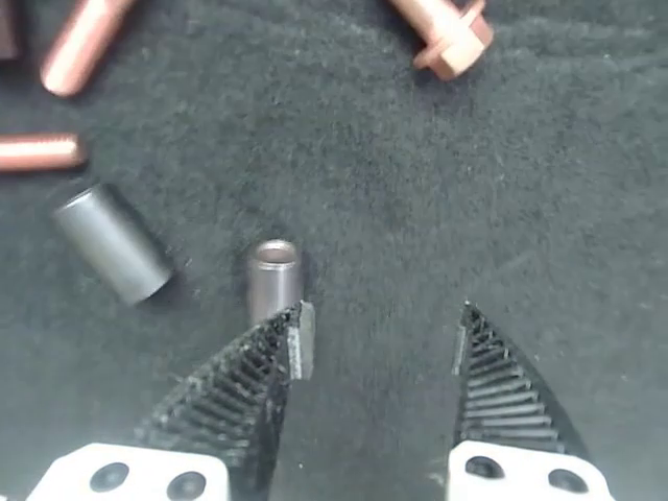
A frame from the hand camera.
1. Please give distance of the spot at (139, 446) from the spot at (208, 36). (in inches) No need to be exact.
4 in
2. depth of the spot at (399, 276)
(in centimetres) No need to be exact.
16 cm
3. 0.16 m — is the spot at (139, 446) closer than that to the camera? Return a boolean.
True
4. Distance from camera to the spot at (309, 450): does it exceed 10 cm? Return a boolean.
True
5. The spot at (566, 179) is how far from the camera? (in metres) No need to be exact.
0.14 m
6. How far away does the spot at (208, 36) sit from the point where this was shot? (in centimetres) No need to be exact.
13 cm
